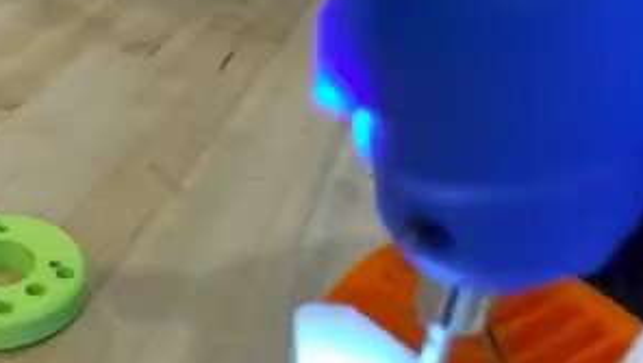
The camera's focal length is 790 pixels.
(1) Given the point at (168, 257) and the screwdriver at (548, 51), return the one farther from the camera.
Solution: the point at (168, 257)
